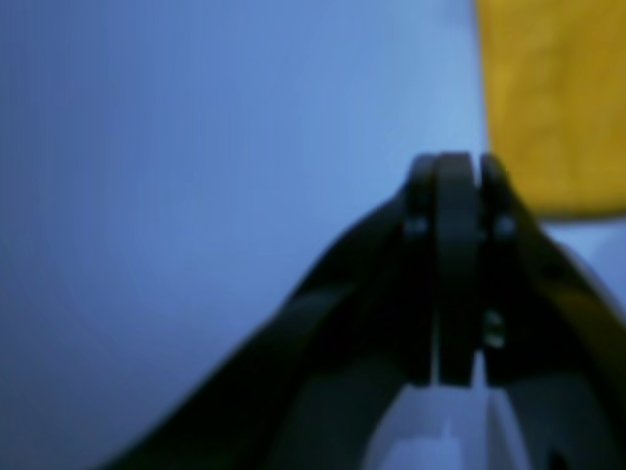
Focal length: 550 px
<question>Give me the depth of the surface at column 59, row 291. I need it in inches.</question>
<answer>9.2 inches</answer>
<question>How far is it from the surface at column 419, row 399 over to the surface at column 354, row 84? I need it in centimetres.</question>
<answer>9.8 centimetres</answer>
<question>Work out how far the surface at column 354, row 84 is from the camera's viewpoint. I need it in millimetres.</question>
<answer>175 millimetres</answer>
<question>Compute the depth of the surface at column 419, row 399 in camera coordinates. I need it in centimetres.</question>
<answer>14.7 centimetres</answer>
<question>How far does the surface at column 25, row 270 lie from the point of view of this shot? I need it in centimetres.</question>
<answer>24.5 centimetres</answer>
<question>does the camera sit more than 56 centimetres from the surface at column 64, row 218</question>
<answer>no</answer>
